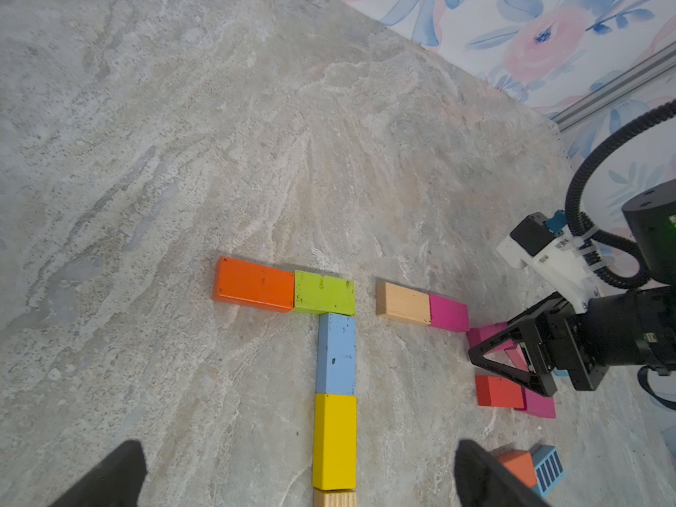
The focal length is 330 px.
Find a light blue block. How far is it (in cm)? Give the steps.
Location: (338, 326)
Endpoints: (318, 354), (355, 354)
Apparent size = 355 - 318 = 37 px
Real size ≈ 3.1 cm
Distance from the camera = focal length · real size / apparent size = 330 · 3.1 / 37 = 27.6 cm
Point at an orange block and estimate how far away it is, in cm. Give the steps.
Location: (254, 285)
Endpoints: (215, 277), (294, 292)
Apparent size = √((294 - 215)² + (292 - 277)²) = 80 px
Real size ≈ 6.2 cm
Distance from the camera = focal length · real size / apparent size = 330 · 6.2 / 80 = 25.6 cm
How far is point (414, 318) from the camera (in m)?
0.315
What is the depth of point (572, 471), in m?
0.397
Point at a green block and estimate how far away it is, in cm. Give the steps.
Location: (322, 293)
Endpoints: (324, 312), (325, 276)
Apparent size = √((325 - 324)² + (312 - 276)²) = 36 px
Real size ≈ 2.9 cm
Distance from the camera = focal length · real size / apparent size = 330 · 2.9 / 36 = 26.6 cm
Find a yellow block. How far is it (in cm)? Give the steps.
Location: (335, 409)
Endpoints: (314, 441), (356, 443)
Apparent size = √((356 - 314)² + (443 - 441)²) = 42 px
Real size ≈ 3.3 cm
Distance from the camera = focal length · real size / apparent size = 330 · 3.3 / 42 = 25.9 cm
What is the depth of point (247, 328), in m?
0.248
